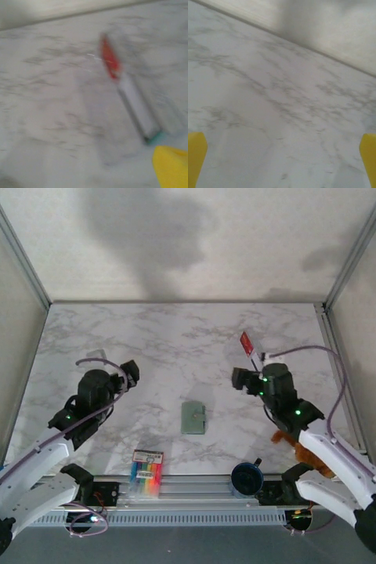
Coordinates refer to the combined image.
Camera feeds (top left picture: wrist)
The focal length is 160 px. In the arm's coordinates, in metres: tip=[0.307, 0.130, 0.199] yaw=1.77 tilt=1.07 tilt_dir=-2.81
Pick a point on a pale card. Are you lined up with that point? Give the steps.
Pale card: at (137, 102)
Where the gripper would land if lowered straight down: (103, 186)
Offset right in the image ≈ 0.061 m
Offset up in the image ≈ 0.086 m
Image right, in the arm's axes = (cos(yaw), sin(yaw)) = (cos(1.77), sin(1.77)) = (-0.198, 0.980)
Image up, in the arm's axes = (-sin(yaw), cos(yaw)) = (-0.980, -0.198)
Move = offset right · image right + offset up · image up = 0.061 · (-0.198, 0.980) + 0.086 · (-0.980, -0.198) = (-0.096, 0.043) m
Target = tip + move = (0.307, 0.130) + (-0.096, 0.043) = (0.211, 0.173) m
Length of the move = √((-0.096)² + 0.043²) = 0.105 m
Lined up (within 0.02 m)? 0.105 ≥ 0.02, so no
